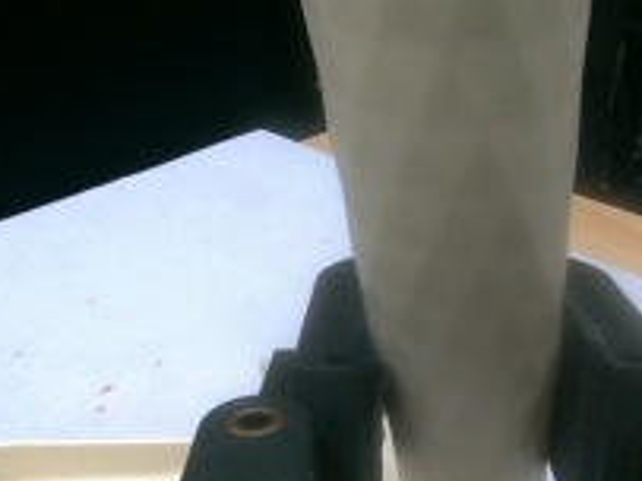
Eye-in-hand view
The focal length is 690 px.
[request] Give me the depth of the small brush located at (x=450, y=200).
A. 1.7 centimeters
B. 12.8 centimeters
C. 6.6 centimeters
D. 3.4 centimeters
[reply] C
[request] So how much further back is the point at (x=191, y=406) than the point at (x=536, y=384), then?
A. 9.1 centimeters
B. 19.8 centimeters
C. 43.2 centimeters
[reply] B
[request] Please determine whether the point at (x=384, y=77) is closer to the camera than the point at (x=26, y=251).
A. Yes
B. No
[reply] A
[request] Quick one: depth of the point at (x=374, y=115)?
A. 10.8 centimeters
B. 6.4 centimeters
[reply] B
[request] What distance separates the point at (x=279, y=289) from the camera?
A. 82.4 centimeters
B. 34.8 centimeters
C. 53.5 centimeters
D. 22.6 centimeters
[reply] B
